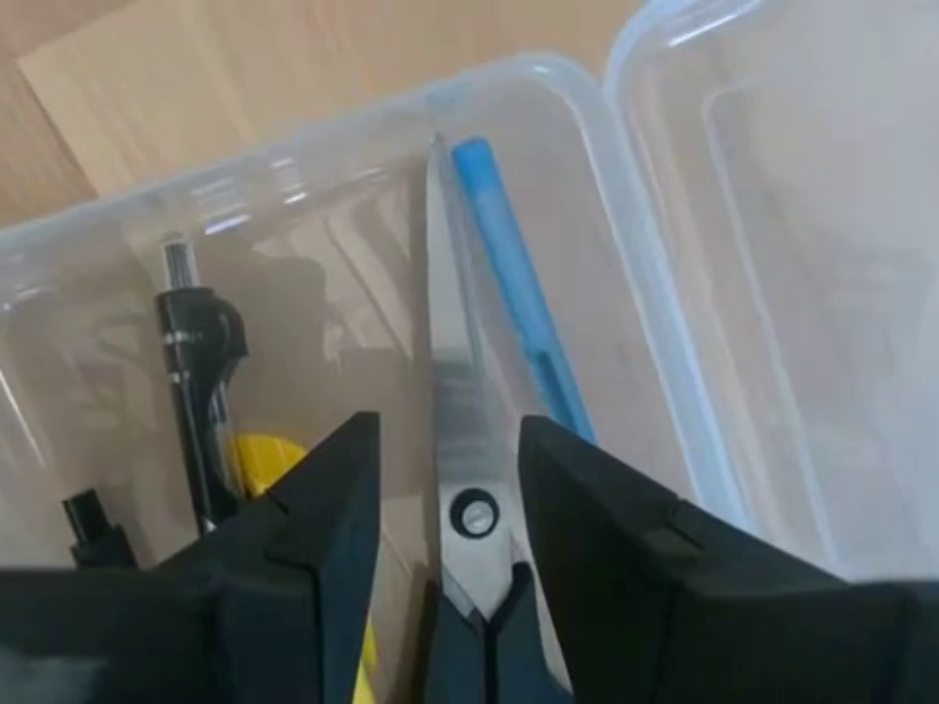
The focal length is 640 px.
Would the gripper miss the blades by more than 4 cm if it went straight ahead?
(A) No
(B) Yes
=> A
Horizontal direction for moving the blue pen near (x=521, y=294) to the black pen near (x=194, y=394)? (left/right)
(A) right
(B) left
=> B
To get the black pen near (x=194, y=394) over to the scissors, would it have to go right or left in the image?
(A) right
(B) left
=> A
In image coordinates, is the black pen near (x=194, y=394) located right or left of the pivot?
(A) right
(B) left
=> B
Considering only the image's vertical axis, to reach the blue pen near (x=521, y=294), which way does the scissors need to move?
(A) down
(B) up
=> B
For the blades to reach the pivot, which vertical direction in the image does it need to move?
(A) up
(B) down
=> B
